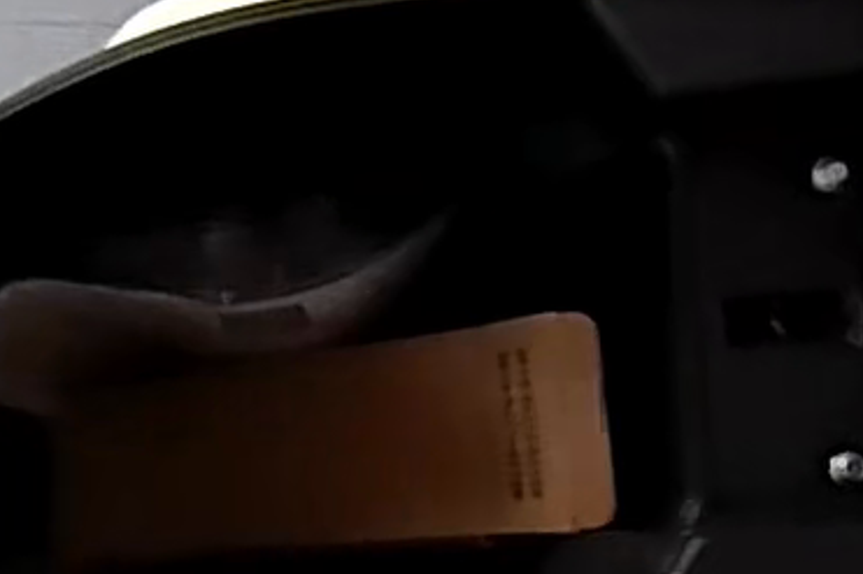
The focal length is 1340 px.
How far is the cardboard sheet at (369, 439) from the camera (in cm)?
71.1
